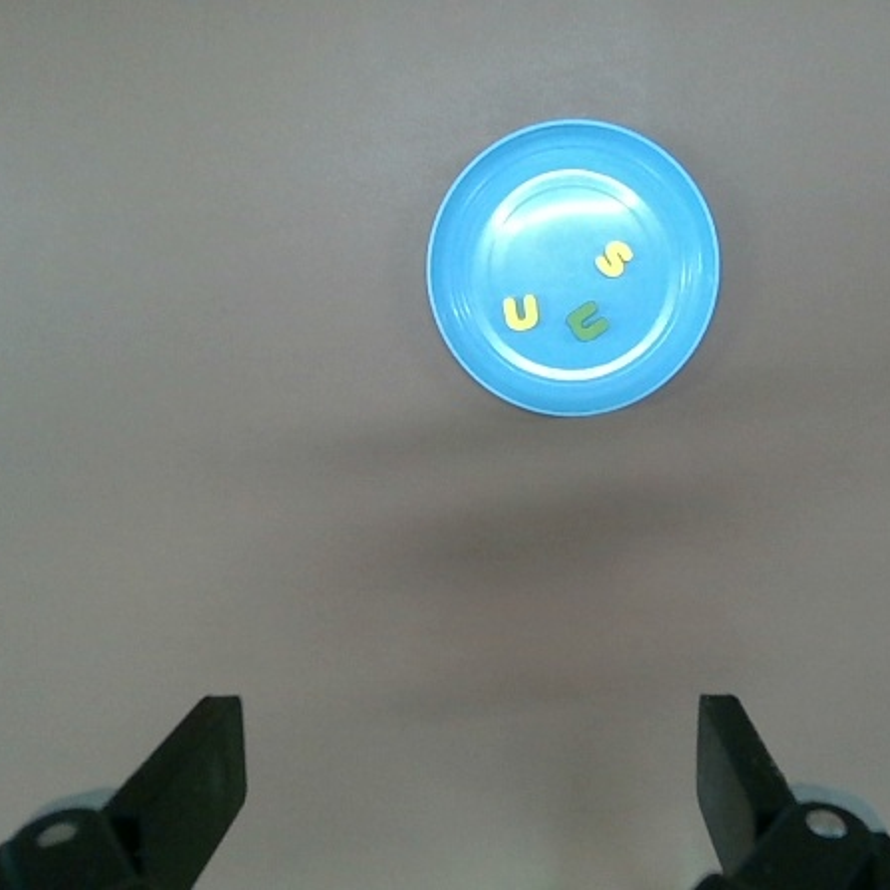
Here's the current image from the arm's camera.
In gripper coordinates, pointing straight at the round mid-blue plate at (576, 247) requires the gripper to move up.
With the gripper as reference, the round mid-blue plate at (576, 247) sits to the right.
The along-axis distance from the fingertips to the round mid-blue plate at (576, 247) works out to 38.6 centimeters.
